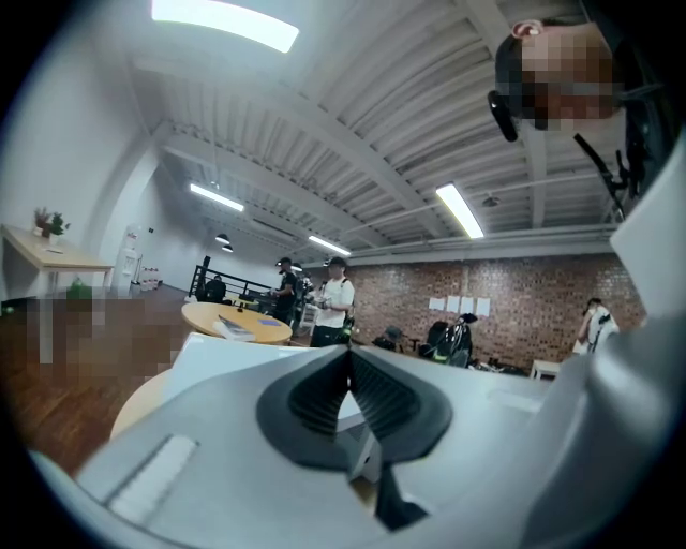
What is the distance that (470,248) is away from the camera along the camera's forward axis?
230.6 centimetres

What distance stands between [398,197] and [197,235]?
4.668m

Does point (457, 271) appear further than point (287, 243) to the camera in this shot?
No

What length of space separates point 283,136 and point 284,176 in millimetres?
781

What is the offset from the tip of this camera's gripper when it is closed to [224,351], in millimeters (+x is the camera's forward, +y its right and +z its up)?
(123, -216, -95)

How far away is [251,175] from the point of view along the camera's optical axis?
6.682 feet

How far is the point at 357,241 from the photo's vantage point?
406.6 cm

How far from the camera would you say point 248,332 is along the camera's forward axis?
0.833 m

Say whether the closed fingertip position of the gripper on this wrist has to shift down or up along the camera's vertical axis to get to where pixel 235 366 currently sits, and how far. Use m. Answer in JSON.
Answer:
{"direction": "down", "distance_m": 0.101}

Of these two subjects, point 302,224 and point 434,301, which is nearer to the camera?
point 434,301

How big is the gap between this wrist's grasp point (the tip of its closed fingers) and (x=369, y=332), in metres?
3.701

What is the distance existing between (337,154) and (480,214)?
7.403ft

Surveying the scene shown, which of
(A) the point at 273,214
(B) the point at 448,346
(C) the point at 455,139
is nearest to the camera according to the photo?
(B) the point at 448,346

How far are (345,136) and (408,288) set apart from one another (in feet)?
9.205

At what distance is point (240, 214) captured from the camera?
11.719 feet

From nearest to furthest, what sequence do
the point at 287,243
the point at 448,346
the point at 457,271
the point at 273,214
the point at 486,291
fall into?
the point at 448,346 < the point at 486,291 < the point at 457,271 < the point at 273,214 < the point at 287,243

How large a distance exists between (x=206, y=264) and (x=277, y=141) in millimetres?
3482

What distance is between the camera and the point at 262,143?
1.659m

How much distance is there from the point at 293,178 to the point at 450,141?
218.7 cm

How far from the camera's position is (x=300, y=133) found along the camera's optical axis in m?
1.482

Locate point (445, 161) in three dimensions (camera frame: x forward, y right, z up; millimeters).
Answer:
(1381, 1134, 1164)

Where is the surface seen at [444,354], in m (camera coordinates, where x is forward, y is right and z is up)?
(0.945, 0.729, -0.609)

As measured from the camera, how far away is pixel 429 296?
271.3 centimetres

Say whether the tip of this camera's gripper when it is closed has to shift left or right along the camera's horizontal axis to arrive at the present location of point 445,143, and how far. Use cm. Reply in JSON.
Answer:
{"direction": "right", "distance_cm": 101.6}

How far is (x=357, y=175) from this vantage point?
1990 mm

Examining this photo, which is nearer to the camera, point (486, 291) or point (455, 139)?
point (455, 139)

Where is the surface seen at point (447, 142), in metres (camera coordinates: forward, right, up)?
(1.157, 1.037, 1.232)
